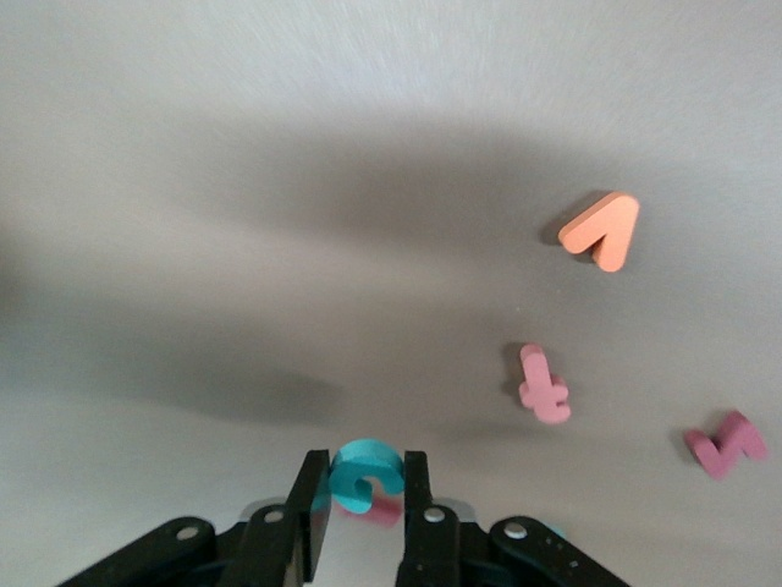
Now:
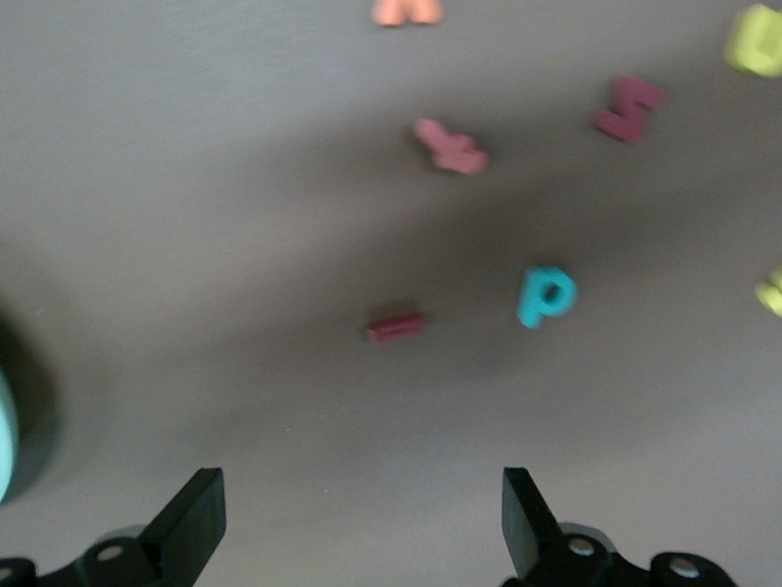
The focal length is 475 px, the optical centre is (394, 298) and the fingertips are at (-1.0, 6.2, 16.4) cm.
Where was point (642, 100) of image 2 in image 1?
[746, 447]
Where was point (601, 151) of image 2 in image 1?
[674, 469]
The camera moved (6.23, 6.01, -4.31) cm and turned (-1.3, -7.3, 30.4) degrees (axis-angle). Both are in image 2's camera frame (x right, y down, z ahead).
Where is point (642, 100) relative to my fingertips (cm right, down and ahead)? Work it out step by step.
Same point in image 1: (746, 447)
Lens distortion: small
Without the rotation = (746, 447) rotated by (1.3, 7.3, -30.4) degrees = (876, 215)
Shift in x = 876 - 642 = 234 px
Pixels from centre = 876 - 394 = 482 px
Depth = (focal length · move right - pixels from centre · move ahead) / shift = (475 · 6.23 - 482 · (-4.31)) / 234 = (2959.25 - (-2077.42)) / 234 = 5036.67 / 234 = 21.5 cm
Right of the camera ≈ 11.3 cm
Down from the camera ≈ -9.1 cm
From the fingertips = (right, down, depth) - fingertips = (11.3, -9.1, 21.5) - (-1.0, 6.2, 16.4) = (12.3, -15.3, 5.1) cm
Between the fingers? no
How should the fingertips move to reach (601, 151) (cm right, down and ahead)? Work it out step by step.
Same point in image 1: (674, 469)
Lens distortion: small
Without the rotation = (674, 469) rotated by (1.3, 7.3, -30.4) degrees = (811, 277)
Shift in x = 811 - 601 = 210 px
Pixels from centre = 811 - 394 = 417 px
Depth = (focal length · move right - pixels from centre · move ahead) / shift = (475 · 6.23 - 417 · (-4.31)) / 210 = (2959.25 - (-1797.27)) / 210 = 4756.52 / 210 = 22.7 cm
Right of the camera = (x - centre x) · depth / focal length = (601 - 394) · 22.7 / 475 = 9.9 cm
Down from the camera = (y - centre y) · depth / focal length = (151 - 298) · 22.7 / 475 = -7.0 cm
From the fingertips = (right, down, depth) - fingertips = (9.9, -7.0, 22.7) - (-1.0, 6.2, 16.4) = (10.9, -13.2, 6.3) cm
Between the fingers? no
